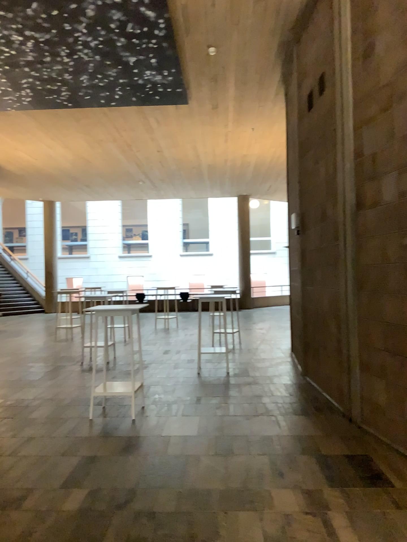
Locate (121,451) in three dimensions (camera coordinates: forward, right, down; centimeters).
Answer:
(388, -71, 155)

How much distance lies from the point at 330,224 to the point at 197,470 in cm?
289

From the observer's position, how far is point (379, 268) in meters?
3.93

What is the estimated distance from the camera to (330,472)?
11.2ft

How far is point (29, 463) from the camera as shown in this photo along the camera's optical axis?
3674mm

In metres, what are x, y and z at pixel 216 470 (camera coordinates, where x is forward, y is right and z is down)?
(3.46, 0.09, 1.53)

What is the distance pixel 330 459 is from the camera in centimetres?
365

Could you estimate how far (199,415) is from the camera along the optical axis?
4719 mm

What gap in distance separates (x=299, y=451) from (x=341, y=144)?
9.77ft

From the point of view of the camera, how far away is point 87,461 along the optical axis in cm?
369

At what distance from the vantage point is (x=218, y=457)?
3695mm

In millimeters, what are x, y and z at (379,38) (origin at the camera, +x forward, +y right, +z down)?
(3916, 1510, -1997)

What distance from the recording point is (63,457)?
149 inches

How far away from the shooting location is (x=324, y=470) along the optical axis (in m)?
3.45
